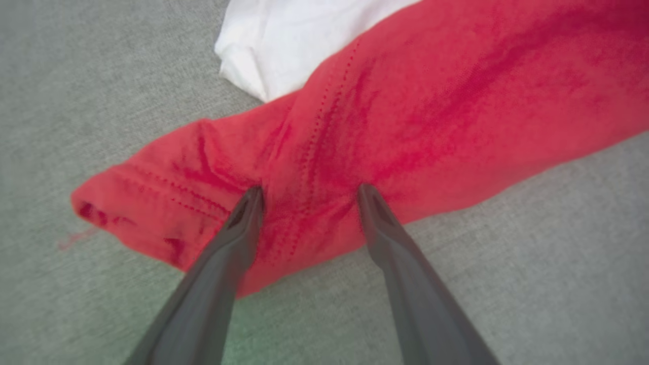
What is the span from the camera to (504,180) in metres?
0.10

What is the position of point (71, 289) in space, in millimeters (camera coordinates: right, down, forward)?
(-100, 45, 93)

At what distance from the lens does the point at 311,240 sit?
0.09 m

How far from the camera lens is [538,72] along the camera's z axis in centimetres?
10.5

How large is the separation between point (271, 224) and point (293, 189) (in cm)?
1.6

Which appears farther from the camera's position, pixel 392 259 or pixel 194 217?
pixel 194 217

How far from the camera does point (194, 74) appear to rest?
10.5 cm

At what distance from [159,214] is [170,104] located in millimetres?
46

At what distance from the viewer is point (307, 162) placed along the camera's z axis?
0.09 meters

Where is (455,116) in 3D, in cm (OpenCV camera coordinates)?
(5.4, -2.4, 10.1)

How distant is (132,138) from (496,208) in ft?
0.50

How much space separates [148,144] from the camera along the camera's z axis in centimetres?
9.8

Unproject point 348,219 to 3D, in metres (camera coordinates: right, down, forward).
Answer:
(0.010, 0.017, 0.096)

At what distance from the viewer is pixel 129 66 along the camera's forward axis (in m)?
0.11

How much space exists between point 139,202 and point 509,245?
14.3 cm

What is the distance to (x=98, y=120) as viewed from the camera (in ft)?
0.34

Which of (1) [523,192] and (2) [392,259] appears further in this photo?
(1) [523,192]

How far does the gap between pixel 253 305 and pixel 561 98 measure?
15.5 cm

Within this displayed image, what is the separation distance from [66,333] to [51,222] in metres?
0.04

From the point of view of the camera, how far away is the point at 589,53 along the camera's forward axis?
0.346ft
